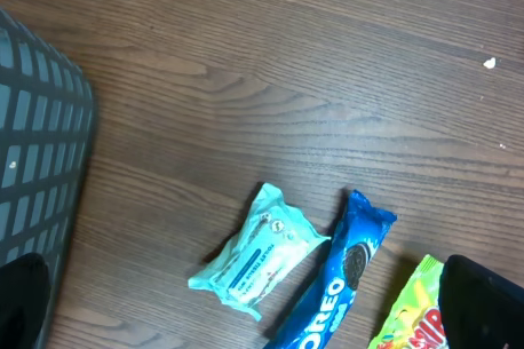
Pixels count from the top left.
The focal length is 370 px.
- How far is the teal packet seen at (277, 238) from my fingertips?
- 0.270 m
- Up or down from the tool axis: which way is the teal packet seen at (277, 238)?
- down
